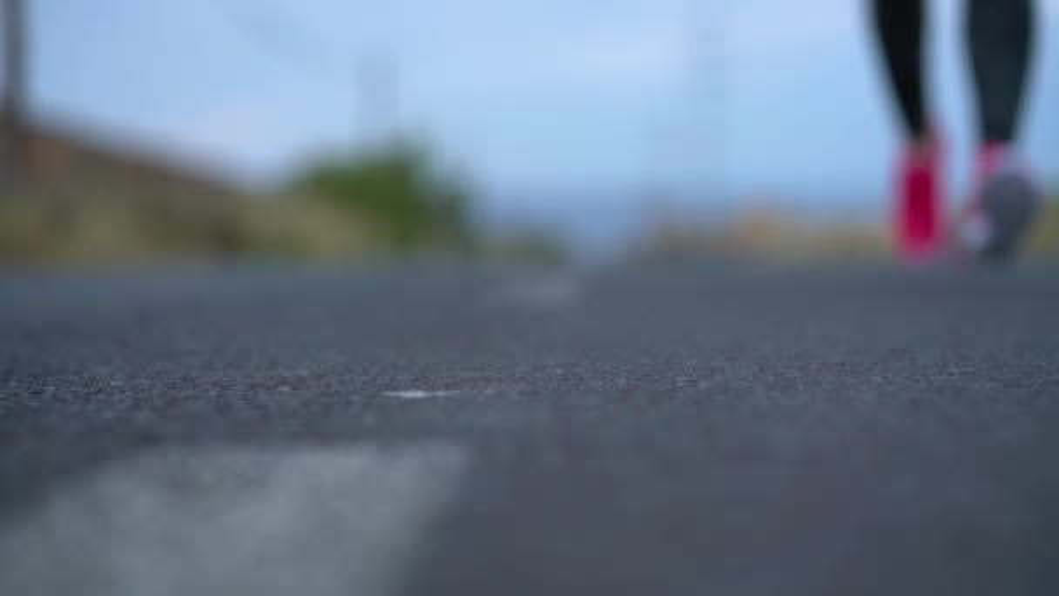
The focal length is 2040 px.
Depth ordering question: pixel (638, 494) in front of pixel (924, 159) relative to the camera? Answer yes or no.
Yes.
Tell me how far into the scene the shoe sole sits, measured from the camera. (in m)
~2.19 m.
Range to the pink running shoe @ (920, 204), in m?
~2.47 m.
How far off is pixel (911, 61) from whoever took this picture, in m?
~2.38 m.
Is pixel (836, 492) less than 0.8 m from the camera? Answer yes or no.
No.
How long would a straight line from pixel (911, 61) to the pink running shoe @ (920, 204) be, in m?
~0.19 m.
